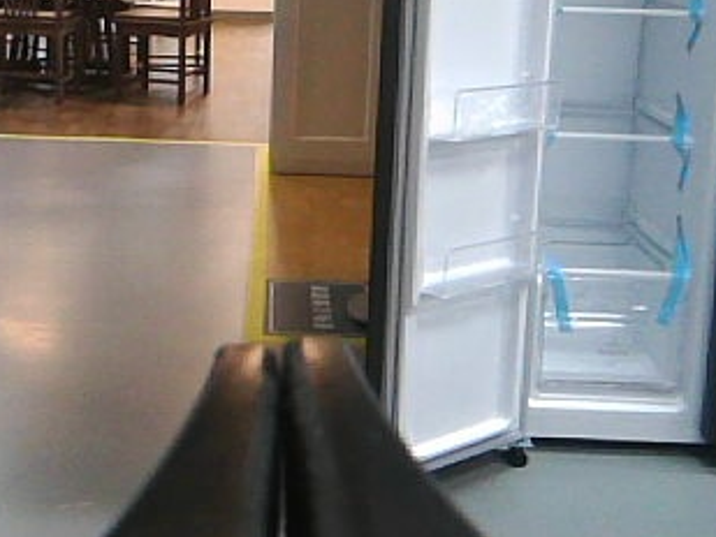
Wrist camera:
The depth of the surface at (693, 65) is 2.32 meters.
The actual distance between the surface at (52, 267) and the surface at (130, 271) is close to 0.24 meters.
Seen from the camera, the surface at (281, 357) lies at a depth of 0.12 meters.
Along the camera's viewing axis, the surface at (52, 267) is 3.32 meters out.
The surface at (130, 271) is farther from the camera than the surface at (541, 406) by 0.94 meters.
For the surface at (666, 276) versus the surface at (397, 24), the deeper object is the surface at (666, 276).
The distance of the surface at (541, 406) from the surface at (666, 276) is about 0.36 meters.
The surface at (693, 65) and the surface at (281, 357) sit about 2.34 meters from each other.
